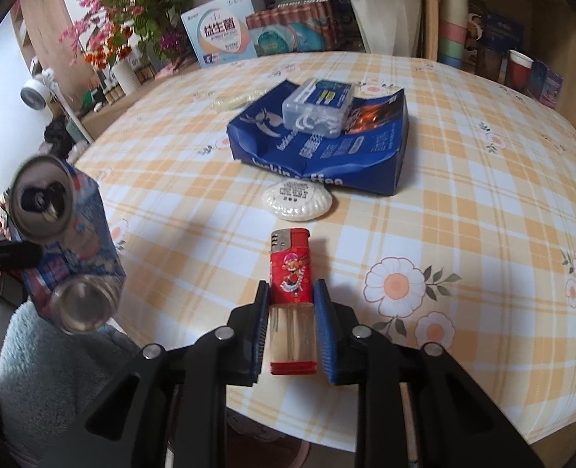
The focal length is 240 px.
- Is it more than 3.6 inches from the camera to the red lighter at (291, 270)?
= Yes.
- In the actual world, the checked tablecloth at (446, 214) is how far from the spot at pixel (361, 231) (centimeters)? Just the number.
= 7.0
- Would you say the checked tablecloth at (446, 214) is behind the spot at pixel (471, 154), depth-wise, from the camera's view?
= No.
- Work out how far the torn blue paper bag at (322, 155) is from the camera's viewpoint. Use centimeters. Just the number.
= 17.9
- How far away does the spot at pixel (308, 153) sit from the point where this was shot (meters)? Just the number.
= 0.187
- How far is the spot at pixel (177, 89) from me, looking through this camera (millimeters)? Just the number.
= 465
